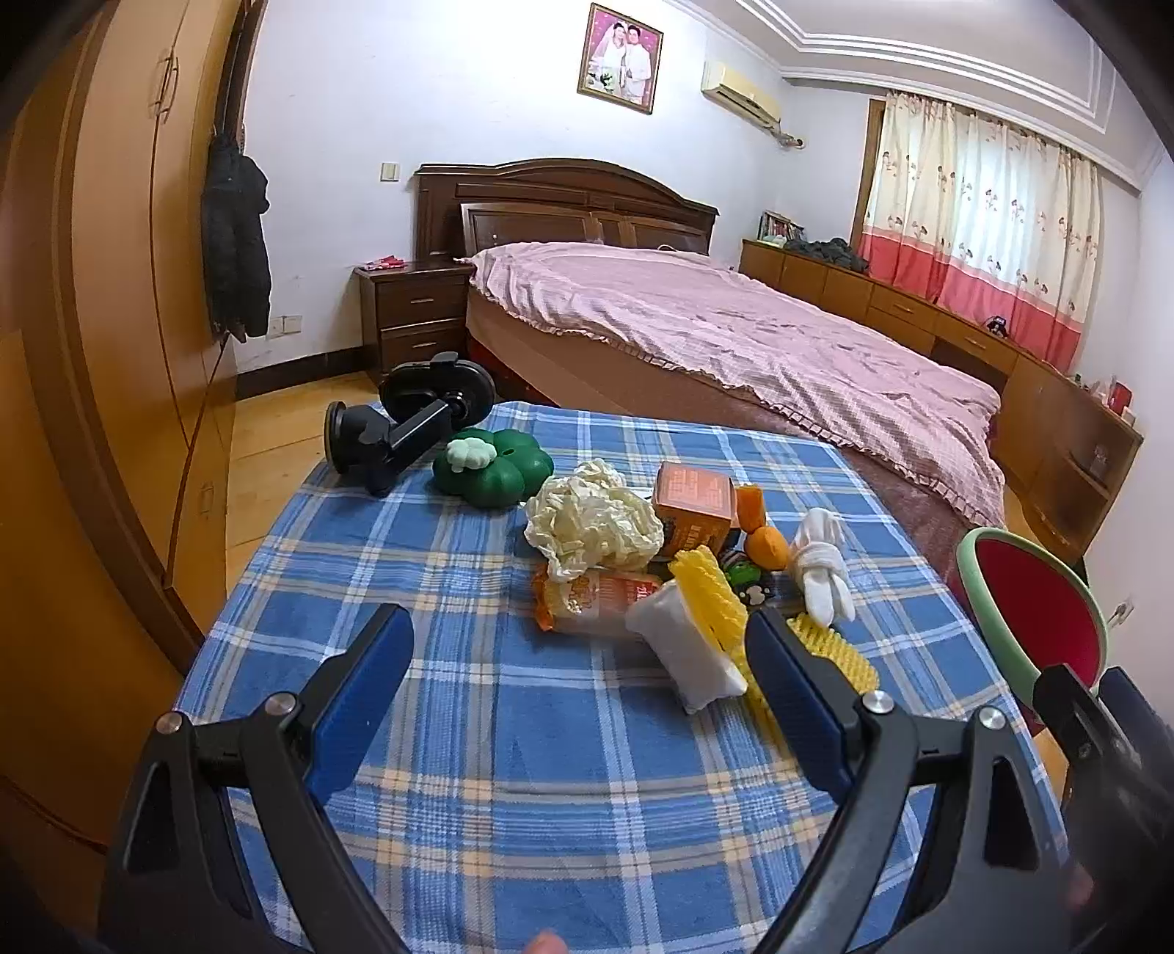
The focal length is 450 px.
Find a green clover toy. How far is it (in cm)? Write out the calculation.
Position in the image: (503, 468)
Endpoints: (433, 467), (553, 469)
Size in the image = sqrt((553 - 433)^2 + (469 - 467)^2) = 120 px
True size: about 9.6 cm
Distance = focal length * true size / size in the image = 450 * 9.6 / 120 = 36.0 cm
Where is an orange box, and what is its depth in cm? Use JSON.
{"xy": [695, 505], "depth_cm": 26.5}
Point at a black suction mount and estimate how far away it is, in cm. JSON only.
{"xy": [442, 395], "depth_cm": 40.0}
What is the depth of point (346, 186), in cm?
144.0
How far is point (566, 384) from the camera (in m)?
1.387
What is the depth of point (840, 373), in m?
1.067
